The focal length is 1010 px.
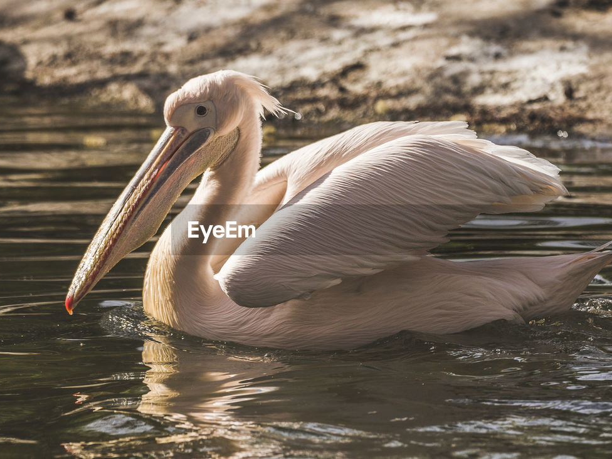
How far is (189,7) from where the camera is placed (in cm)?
1141

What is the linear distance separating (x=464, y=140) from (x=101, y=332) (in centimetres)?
154

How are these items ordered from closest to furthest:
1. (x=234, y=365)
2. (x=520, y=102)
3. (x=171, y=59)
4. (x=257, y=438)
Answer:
(x=257, y=438) < (x=234, y=365) < (x=520, y=102) < (x=171, y=59)

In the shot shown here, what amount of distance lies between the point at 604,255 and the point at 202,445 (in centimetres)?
178

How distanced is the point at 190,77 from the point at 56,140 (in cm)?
199

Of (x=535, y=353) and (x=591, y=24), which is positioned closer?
(x=535, y=353)

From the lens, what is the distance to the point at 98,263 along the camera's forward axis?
3535 mm

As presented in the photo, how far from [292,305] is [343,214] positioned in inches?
15.6

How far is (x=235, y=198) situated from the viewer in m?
3.87

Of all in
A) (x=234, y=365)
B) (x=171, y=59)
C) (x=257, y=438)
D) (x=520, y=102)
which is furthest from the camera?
(x=171, y=59)

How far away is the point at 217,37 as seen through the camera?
1071 centimetres

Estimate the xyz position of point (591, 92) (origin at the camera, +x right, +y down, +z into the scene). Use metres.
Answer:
(2.40, -1.15, 8.53)

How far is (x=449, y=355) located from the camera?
3451mm

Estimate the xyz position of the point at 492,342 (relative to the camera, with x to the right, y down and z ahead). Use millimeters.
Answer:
(660, 398, 3590)

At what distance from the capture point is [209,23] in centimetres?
1106

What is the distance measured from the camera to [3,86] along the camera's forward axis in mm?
11281

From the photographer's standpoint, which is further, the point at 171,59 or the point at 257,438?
the point at 171,59

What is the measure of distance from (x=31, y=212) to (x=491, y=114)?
4.26m

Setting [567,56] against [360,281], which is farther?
[567,56]

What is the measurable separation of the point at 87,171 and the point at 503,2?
496 centimetres

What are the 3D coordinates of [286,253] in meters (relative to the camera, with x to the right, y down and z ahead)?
(-0.06, 0.08, 3.30)

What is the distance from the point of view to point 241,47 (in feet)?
34.0

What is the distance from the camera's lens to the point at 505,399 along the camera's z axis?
9.76 feet
